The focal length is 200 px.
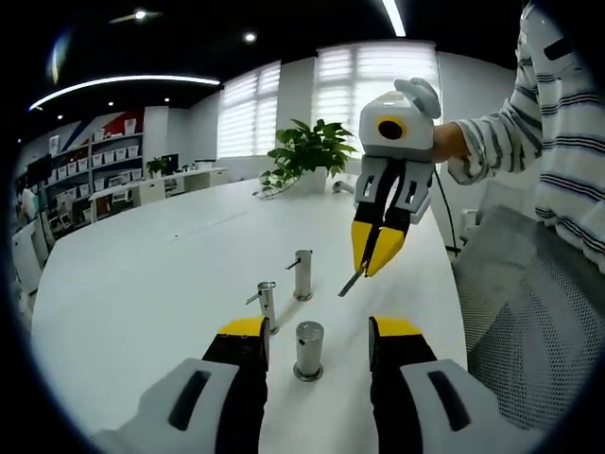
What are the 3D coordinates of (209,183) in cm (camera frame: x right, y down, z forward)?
(-171.1, -75.3, 283.8)

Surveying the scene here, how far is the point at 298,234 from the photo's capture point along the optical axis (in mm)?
461

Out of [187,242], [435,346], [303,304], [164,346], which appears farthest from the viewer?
[187,242]

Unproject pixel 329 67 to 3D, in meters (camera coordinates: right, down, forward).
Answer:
(0.197, -2.335, 2.159)

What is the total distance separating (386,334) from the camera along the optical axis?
8.6 cm

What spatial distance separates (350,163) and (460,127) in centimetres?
237.5

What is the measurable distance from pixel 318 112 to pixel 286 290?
280.2 cm

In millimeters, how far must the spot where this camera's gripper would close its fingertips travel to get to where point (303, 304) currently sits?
133

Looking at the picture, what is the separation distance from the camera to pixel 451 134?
7.51 inches

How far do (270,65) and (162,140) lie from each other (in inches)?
127.00

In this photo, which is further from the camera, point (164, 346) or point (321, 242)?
point (321, 242)

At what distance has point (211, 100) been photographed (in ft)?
11.249

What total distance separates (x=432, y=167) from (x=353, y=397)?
22.8cm

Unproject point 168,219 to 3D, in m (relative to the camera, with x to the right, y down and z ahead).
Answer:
(-0.470, -0.035, 0.514)

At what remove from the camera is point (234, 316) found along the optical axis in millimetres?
210

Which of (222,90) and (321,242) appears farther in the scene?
(222,90)

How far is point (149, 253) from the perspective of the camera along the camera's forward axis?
1.043 ft

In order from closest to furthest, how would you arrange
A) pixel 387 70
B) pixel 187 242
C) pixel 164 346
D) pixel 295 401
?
pixel 295 401 → pixel 164 346 → pixel 187 242 → pixel 387 70

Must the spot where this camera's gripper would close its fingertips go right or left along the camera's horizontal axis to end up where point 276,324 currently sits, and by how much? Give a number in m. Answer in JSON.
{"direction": "left", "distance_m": 0.048}

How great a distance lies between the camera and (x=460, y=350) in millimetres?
153

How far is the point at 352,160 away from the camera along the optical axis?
2.412 m

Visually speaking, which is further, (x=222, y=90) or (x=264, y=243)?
(x=222, y=90)

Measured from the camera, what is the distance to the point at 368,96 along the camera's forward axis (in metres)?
2.090

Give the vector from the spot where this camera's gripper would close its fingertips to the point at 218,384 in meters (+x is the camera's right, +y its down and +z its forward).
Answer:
(-0.035, -0.008, -0.070)

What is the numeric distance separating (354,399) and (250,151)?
3.717 m

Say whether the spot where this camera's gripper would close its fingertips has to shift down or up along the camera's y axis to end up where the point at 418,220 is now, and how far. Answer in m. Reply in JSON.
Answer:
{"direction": "up", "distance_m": 0.068}

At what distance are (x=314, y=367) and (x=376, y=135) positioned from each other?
21.6 cm
